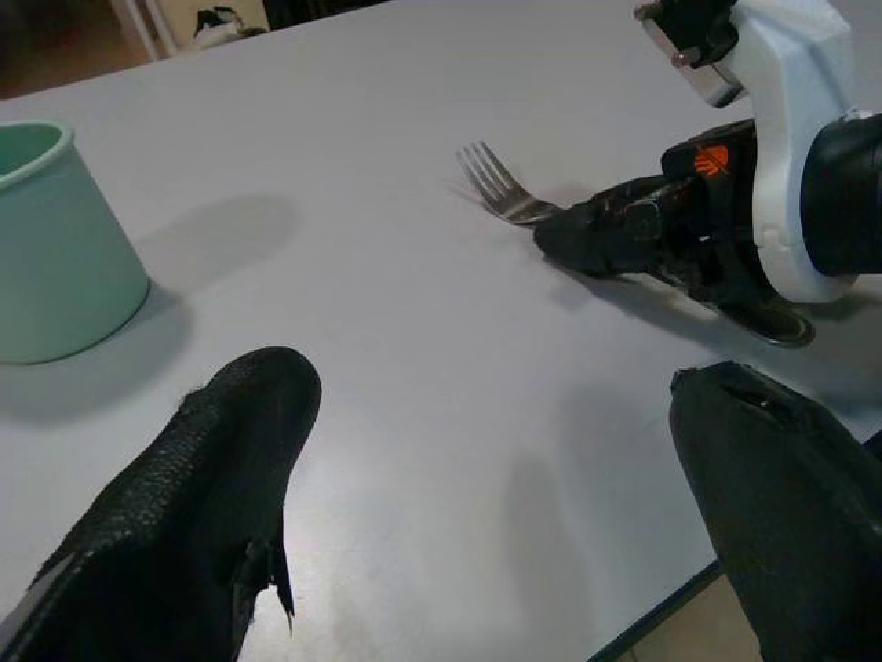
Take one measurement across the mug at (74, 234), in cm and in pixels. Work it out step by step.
Real span ≈ 8.4 cm
Opposite edges: (74, 146), (74, 352)
Span in the image = 352 − 146 = 206 px
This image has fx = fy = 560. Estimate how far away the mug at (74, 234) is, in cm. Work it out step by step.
Depth = focal length × real span / span in the image = 560 × 8.4 / 206 = 22.8 cm
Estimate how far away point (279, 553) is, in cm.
8.2
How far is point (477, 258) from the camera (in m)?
0.262
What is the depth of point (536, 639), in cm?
14.6
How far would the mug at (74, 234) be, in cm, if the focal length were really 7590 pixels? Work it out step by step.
Depth = focal length × real span / span in the image = 7590 × 8.4 / 206 = 309.5 cm
